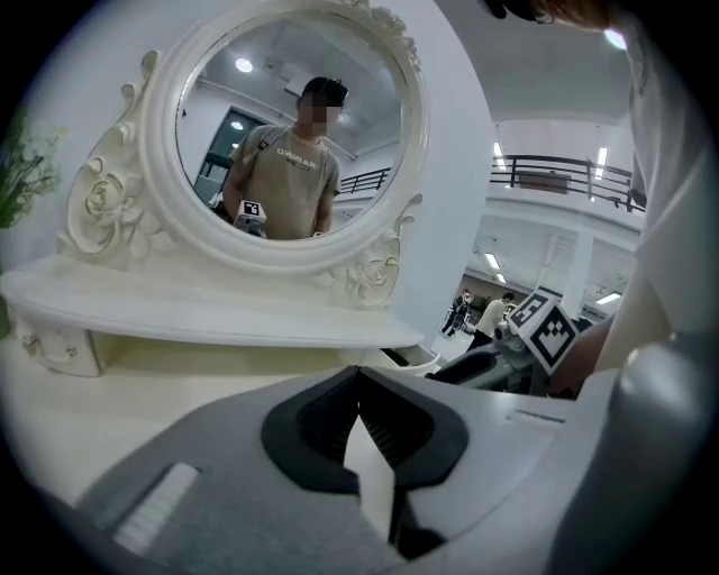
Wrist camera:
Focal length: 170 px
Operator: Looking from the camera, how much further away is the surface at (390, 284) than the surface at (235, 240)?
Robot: 0.233 m
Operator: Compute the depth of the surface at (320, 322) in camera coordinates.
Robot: 0.274 m
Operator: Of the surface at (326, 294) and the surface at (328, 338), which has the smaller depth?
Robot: The surface at (328, 338)
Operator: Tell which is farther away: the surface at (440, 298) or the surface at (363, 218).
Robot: The surface at (440, 298)
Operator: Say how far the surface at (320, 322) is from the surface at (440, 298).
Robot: 0.636 m
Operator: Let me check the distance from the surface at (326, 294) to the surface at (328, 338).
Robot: 0.128 m
